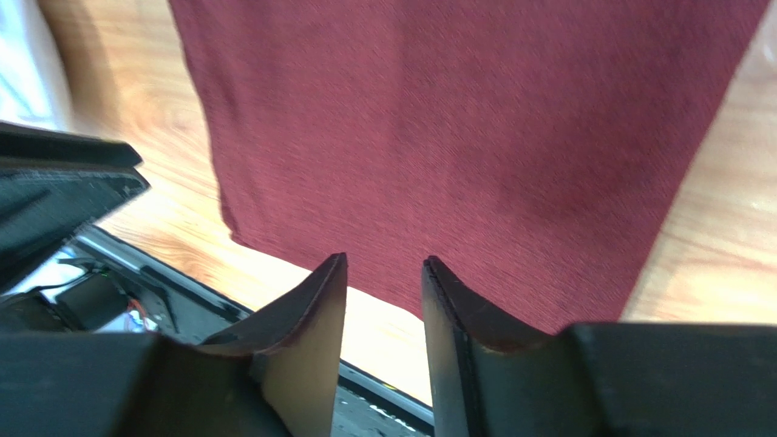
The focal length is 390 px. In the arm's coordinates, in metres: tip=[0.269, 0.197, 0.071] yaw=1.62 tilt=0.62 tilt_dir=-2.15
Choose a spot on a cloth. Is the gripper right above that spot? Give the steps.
Cloth: at (470, 131)
Going straight down, the gripper lands at: (441, 200)
Offset right in the image ≈ 0.012 m
Offset up in the image ≈ 0.037 m
Image right, in the arm's axes = (cos(yaw), sin(yaw)) = (cos(1.62), sin(1.62)) = (-0.049, 0.999)
Image up, in the arm's axes = (-sin(yaw), cos(yaw)) = (-0.999, -0.049)
Move = offset right · image right + offset up · image up = 0.012 · (-0.049, 0.999) + 0.037 · (-0.999, -0.049) = (-0.038, 0.010) m
Goal = tip + move = (0.269, 0.197) + (-0.038, 0.010) = (0.231, 0.207) m
Length of the move = √((-0.038)² + 0.010²) = 0.039 m
Lined up (within 0.02 m)? 0.039 ≥ 0.02, so no
